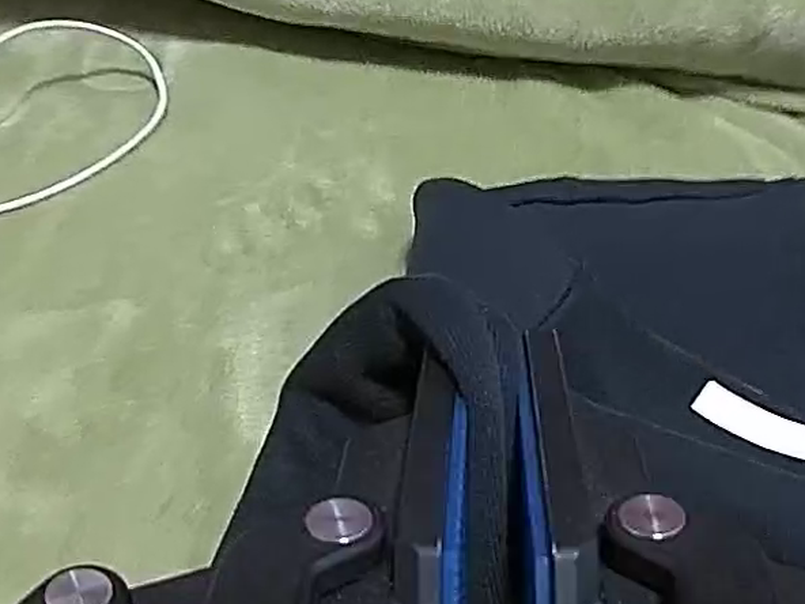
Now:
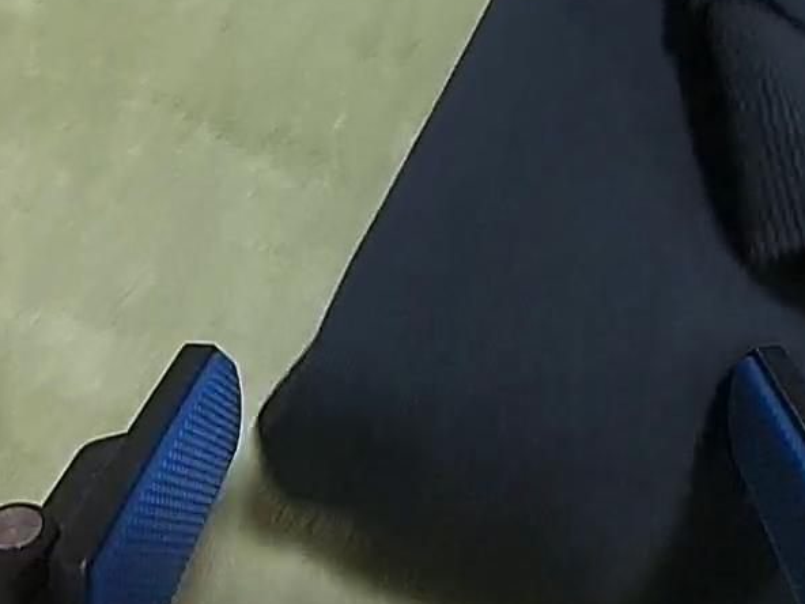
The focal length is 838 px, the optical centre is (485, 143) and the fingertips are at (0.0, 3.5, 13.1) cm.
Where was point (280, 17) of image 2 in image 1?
[116, 534]
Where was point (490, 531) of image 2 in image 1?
out of view
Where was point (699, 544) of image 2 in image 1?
out of view
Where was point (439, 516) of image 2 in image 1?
out of view
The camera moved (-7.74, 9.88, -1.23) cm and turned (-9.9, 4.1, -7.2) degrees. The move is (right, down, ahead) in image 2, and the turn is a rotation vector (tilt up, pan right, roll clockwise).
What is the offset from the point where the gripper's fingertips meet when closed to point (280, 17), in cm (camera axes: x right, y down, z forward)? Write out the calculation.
In image 1: (116, 534)
Lens distortion: too large to triangulate
Estimated depth ≈ 22.9 cm
Right of the camera ≈ -5.8 cm
Down from the camera ≈ -3.6 cm
Offset = (right, down, depth) - fingertips = (-5.8, -3.6, 22.9) - (0.0, 3.5, 13.1) = (-5.8, -7.1, 9.8) cm
If I closed now, would that point be between the fingertips? no
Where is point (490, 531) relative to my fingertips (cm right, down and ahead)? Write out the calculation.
In image 1: out of view, so can't triangulate
Estimated depth ≈ 14.1 cm
Right of the camera ≈ 0.1 cm
Down from the camera ≈ 7.0 cm
Offset = (right, down, depth) - fingertips = (0.1, 7.0, 14.1) - (0.0, 3.5, 13.1) = (0.1, 3.5, 1.0) cm
If I closed now, would that point be between the fingertips? no
